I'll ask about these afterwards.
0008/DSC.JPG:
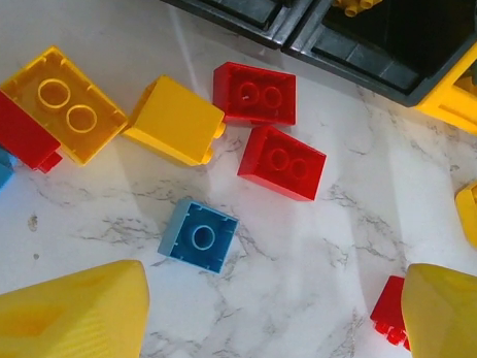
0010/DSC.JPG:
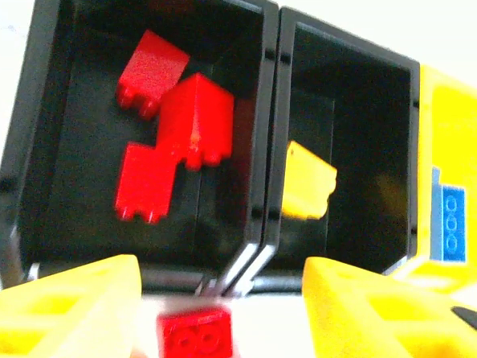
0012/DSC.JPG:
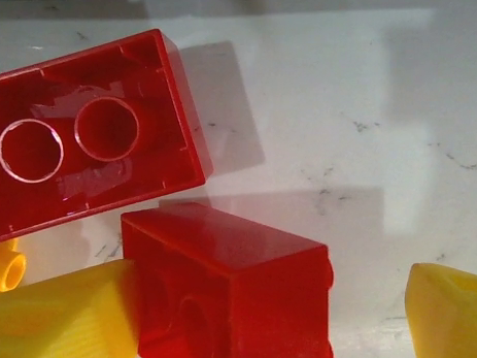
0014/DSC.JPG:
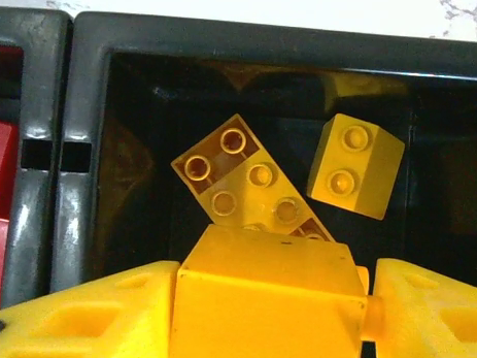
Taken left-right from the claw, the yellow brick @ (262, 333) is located 0.1 inches left.
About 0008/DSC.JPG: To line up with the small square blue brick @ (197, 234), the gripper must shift left.
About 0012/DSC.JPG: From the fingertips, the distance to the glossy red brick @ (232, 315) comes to 1.0 inches.
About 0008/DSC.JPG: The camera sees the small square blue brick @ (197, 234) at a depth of 8.5 inches.
